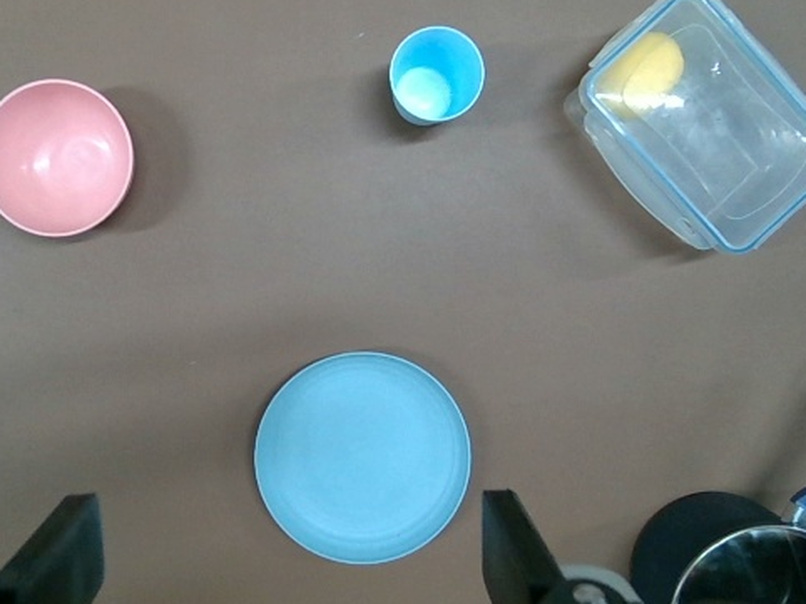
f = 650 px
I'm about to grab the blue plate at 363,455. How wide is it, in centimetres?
20.5 centimetres.
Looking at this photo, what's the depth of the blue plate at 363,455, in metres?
0.613 metres.
